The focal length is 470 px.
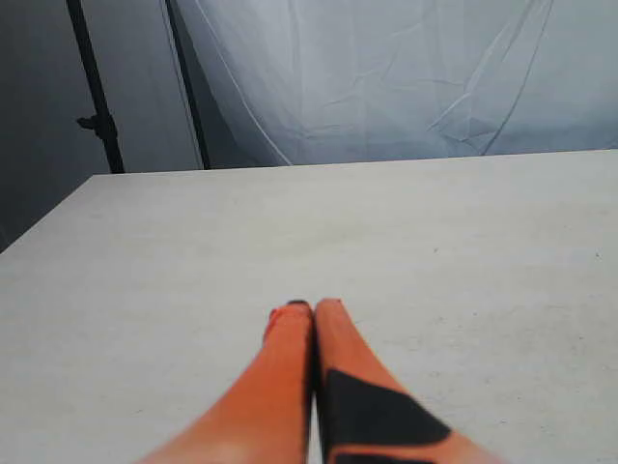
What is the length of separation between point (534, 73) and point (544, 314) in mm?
448

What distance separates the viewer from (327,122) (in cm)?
78.0

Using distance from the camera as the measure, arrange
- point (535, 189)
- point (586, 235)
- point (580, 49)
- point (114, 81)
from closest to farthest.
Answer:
point (586, 235)
point (535, 189)
point (580, 49)
point (114, 81)

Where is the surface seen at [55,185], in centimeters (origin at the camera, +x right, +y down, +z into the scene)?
(-62.4, -6.3, 118.9)

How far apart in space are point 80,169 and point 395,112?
78.5cm

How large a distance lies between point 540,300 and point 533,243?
0.314 ft

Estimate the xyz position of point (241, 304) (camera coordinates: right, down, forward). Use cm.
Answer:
(-6.1, 8.8, 44.6)

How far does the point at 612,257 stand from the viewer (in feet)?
1.534

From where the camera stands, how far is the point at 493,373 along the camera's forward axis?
1.164ft

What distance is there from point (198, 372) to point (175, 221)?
263 mm

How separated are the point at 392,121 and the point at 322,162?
0.136 meters

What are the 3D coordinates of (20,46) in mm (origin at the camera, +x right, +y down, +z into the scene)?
(-600, -342, 1005)

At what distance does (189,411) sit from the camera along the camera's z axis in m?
0.345

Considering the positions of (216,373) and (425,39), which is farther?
(425,39)

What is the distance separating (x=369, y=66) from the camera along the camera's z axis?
733 millimetres

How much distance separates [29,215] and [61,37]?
498mm

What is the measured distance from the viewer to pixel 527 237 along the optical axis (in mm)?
511

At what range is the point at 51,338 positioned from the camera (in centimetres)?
42.5

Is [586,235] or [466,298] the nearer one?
[466,298]

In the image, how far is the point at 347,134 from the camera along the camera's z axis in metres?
0.785

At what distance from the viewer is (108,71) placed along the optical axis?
0.988 meters

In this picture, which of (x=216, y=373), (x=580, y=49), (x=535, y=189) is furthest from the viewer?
(x=580, y=49)
